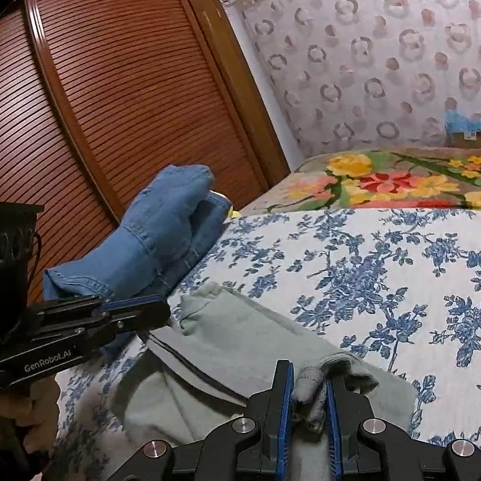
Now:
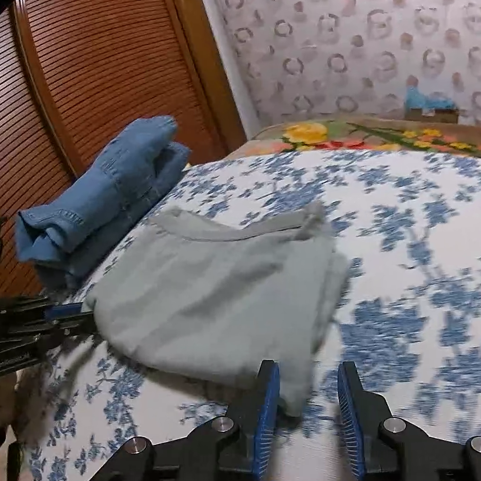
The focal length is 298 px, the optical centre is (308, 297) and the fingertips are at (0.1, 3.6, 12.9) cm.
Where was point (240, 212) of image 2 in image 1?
[290, 294]
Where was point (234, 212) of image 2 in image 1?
[283, 292]
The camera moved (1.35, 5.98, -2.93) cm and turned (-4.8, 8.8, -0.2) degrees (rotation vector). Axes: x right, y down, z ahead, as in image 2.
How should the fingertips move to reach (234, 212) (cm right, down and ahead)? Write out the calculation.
Match in image 1: (283, 292)
Lens distortion: too large to triangulate
Depth ≈ 29.7 cm
Right of the camera ≈ -7.8 cm
Down from the camera ≈ -8.9 cm
From the fingertips = (right, down, depth) - fingertips = (-7.8, -8.9, 29.7) - (0.1, 3.6, 12.9) = (-7.9, -12.5, 16.8) cm
Is that point where the fingertips would close? no
